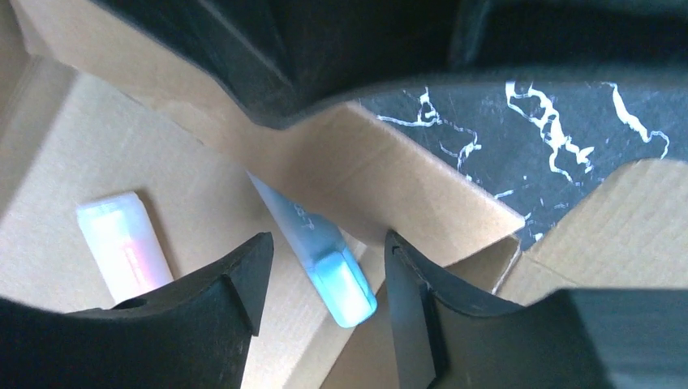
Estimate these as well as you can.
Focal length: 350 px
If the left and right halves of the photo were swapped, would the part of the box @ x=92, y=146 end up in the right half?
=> yes
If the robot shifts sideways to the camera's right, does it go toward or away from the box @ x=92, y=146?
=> away from
